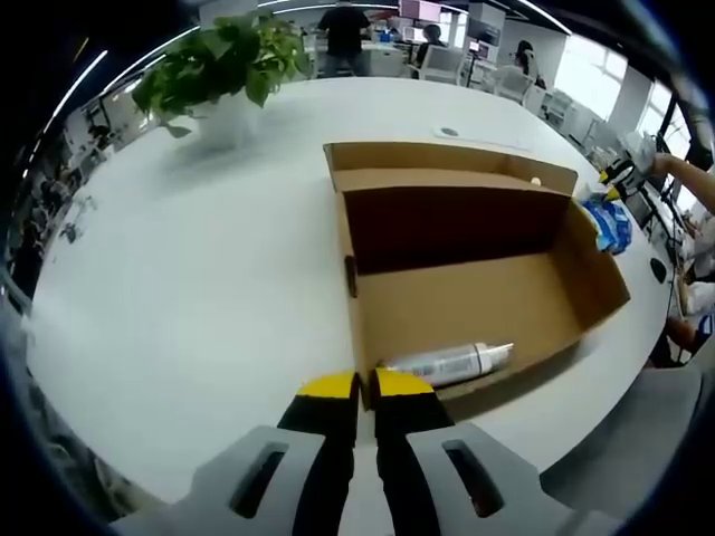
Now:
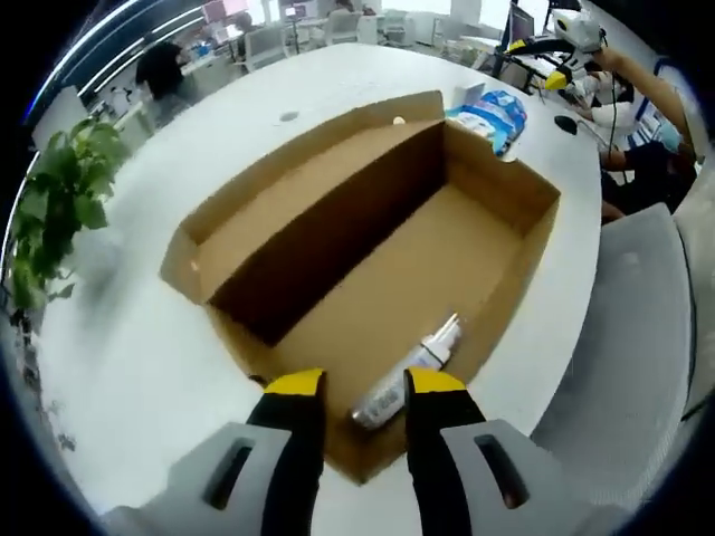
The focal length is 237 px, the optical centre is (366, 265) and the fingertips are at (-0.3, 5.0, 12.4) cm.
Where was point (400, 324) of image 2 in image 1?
[464, 326]
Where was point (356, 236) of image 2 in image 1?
[465, 241]
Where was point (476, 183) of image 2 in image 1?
[569, 264]
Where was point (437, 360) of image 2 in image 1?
[479, 368]
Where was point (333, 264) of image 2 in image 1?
[436, 249]
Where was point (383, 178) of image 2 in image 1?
[506, 211]
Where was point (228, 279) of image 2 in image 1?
[365, 189]
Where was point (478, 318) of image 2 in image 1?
[525, 360]
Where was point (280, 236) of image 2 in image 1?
[414, 191]
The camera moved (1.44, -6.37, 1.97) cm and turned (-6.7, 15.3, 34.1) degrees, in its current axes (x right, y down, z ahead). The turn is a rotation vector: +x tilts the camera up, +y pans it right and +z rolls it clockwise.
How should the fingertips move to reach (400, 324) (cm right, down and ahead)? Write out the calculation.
Match in image 1: (464, 326)
Lens distortion: small
Without the rotation = (464, 326) rotated by (6.7, -15.3, -34.1) degrees = (406, 253)
Disparity in y = 253 - 324 = -71 px
Pixels from centre = 253 - 265 = -12 px
Depth = (focal length × move down - pixels from centre × move ahead) / disparity = (237 × (-6.37) - (-12) × 1.97) / (-71) = (-1509.69 - (-23.64)) / (-71) = -1486.05 / (-71) = 20.9 cm
Right of the camera ≈ 3.2 cm
Down from the camera ≈ 5.4 cm
From the fingertips = (right, down, depth) - fingertips = (3.2, 5.4, 20.9) - (-0.3, 5.0, 12.4) = (3.5, 0.4, 8.5) cm
Between the fingers? no
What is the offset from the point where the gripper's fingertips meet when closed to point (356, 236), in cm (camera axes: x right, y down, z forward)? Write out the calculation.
Match in image 1: (465, 241)
Lens distortion: too large to triangulate
Depth ≈ 22.9 cm
Right of the camera = (x - centre x) × depth / focal length = (356 - 366) × 22.9 / 237 = -1.0 cm
Down from the camera = (y - centre y) × depth / focal length = (236 - 265) × 22.9 / 237 = -2.8 cm
From the fingertips = (right, down, depth) - fingertips = (-1.0, -2.8, 22.9) - (-0.3, 5.0, 12.4) = (-0.7, -7.8, 10.5) cm
Between the fingers? no
